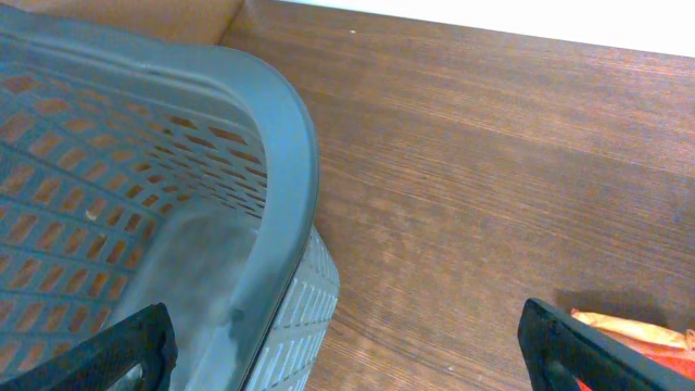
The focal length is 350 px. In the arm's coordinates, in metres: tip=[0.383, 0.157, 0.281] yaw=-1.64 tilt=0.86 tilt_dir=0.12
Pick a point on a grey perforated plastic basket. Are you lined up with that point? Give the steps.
Grey perforated plastic basket: pixel (169, 207)
Where the gripper would land, going straight down: (408, 333)
Offset right in the image ≈ -0.260 m
Offset up in the image ≈ 0.133 m
Image right, in the arm's axes = (cos(yaw), sin(yaw)) = (cos(-1.64), sin(-1.64)) = (-0.069, -0.998)
Image up, in the arm's axes = (-sin(yaw), cos(yaw)) = (0.998, -0.069)
Move = offset right × image right + offset up × image up = -0.260 × (-0.069, -0.998) + 0.133 × (0.998, -0.069) = (0.151, 0.250) m
Target = tip + move = (0.383, 0.157) + (0.151, 0.250) = (0.534, 0.407) m
Distance to move = √(0.151² + 0.250²) = 0.292 m
Lined up (within 0.02 m)? 0.292 ≥ 0.02, so no
